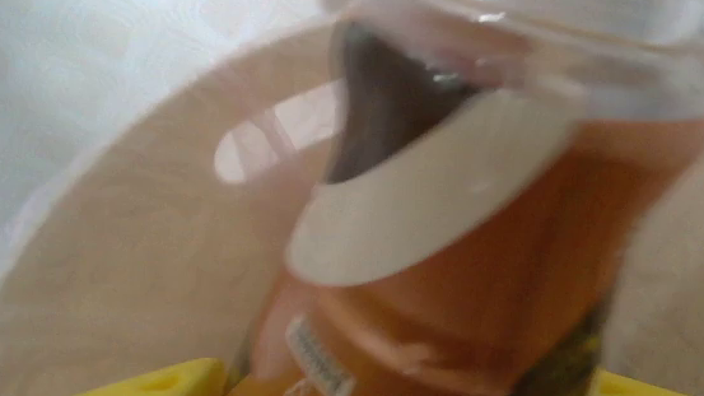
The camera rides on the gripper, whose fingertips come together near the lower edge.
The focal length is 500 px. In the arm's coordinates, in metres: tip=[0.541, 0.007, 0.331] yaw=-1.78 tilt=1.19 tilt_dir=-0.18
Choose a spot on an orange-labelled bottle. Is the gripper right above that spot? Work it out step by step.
Orange-labelled bottle: at (447, 304)
Spot straight below the gripper: (384, 387)
Error right in the image ≈ 0.010 m
Error up in the image ≈ -0.006 m, after correcting for the viewing angle (in raw pixels, the point is above the landing spot)
Image right, in the arm's axes = (cos(yaw), sin(yaw)) = (cos(-1.78), sin(-1.78)) = (-0.208, -0.978)
Image up, in the arm's axes = (-sin(yaw), cos(yaw)) = (0.978, -0.208)
Move = error right · image right + error up · image up = 0.010 · (-0.208, -0.978) + (-0.006) · (0.978, -0.208) = (-0.008, -0.009) m
Goal = tip + move = (0.541, 0.007) + (-0.008, -0.009) = (0.533, -0.002) m
Length of the move = √((-0.008)² + (-0.009)²) = 0.012 m
Lined up (within 0.02 m)? 0.012 < 0.02, so yes
